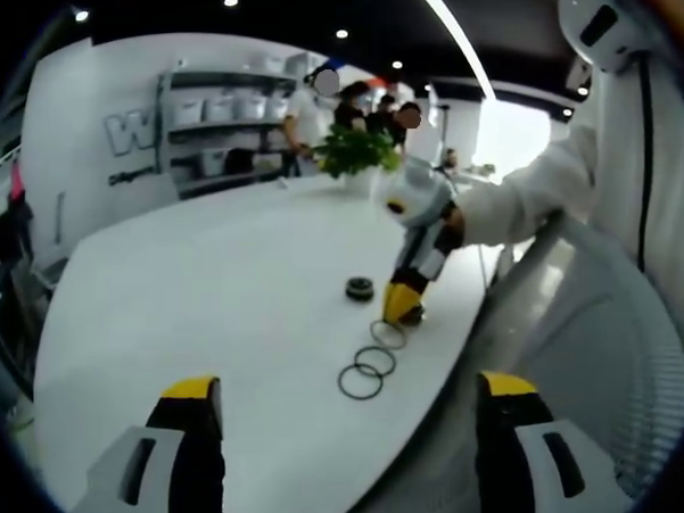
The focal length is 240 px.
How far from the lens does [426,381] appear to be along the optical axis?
214 millimetres

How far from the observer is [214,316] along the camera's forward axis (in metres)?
0.288

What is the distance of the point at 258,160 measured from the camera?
237.2 centimetres

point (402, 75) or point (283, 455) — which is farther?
point (402, 75)

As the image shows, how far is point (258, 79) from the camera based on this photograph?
6.224ft

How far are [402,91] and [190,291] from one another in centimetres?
524.4

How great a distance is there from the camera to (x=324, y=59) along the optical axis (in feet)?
8.726

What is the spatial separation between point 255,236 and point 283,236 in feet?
0.229

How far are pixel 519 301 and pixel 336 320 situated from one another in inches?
10.39

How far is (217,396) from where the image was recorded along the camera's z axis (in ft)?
0.288

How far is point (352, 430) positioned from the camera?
167mm

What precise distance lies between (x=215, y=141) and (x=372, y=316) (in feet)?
8.969

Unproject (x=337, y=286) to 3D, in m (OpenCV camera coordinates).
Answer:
(-0.007, 0.045, 0.371)

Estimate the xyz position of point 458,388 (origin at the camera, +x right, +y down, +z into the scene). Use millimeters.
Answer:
(124, 139, 208)

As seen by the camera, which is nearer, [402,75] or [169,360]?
[169,360]

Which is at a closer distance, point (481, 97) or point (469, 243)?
point (469, 243)

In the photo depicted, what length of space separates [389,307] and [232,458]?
0.743 feet

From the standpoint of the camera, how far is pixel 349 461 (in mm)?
140

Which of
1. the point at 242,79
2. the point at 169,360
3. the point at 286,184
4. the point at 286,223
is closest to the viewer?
the point at 169,360

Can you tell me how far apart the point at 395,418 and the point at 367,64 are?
15.105 ft

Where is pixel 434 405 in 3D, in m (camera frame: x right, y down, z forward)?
(0.091, 0.146, 0.193)

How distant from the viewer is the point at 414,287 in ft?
0.848

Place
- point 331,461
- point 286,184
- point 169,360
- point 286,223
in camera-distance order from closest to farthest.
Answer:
point 331,461
point 169,360
point 286,223
point 286,184
